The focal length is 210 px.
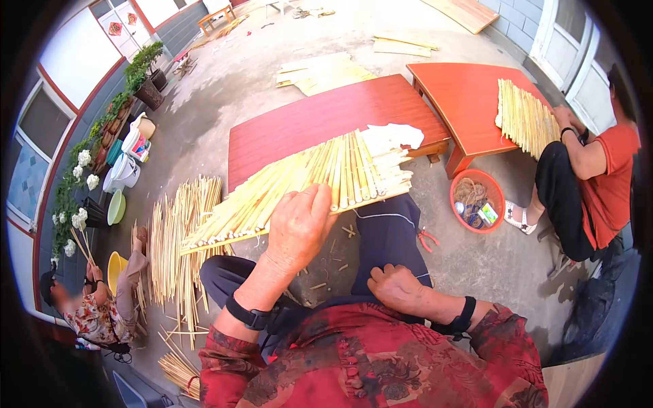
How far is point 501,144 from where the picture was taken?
56.6 centimetres

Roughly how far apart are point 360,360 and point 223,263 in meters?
0.36

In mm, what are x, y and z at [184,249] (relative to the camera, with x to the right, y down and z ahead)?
(-304, 100, 364)

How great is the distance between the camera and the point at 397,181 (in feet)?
0.95

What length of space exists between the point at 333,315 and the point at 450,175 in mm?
765

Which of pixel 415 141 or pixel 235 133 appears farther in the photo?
pixel 235 133

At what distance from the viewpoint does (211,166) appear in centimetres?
116.9

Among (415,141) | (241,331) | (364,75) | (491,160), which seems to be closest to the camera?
(241,331)

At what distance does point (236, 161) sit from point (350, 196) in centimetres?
72.0

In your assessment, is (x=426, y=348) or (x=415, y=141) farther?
(x=415, y=141)

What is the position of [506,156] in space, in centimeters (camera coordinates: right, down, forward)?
(89.8, -22.8, 74.3)

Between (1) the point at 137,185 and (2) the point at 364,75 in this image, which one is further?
(1) the point at 137,185

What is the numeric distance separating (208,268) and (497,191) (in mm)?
1059

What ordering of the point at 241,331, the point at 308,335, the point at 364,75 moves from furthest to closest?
the point at 364,75 → the point at 308,335 → the point at 241,331

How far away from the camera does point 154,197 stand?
48.09 inches

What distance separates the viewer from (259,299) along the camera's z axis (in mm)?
251

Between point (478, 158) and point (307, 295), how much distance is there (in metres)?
1.00

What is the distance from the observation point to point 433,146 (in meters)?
0.71

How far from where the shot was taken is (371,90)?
0.81 meters

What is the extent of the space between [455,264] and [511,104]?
2.500ft

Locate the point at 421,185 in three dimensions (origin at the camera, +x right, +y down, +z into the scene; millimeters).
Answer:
(408, -71, 842)

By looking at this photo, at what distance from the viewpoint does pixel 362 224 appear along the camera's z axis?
0.47 metres

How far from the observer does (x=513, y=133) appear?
0.54 metres
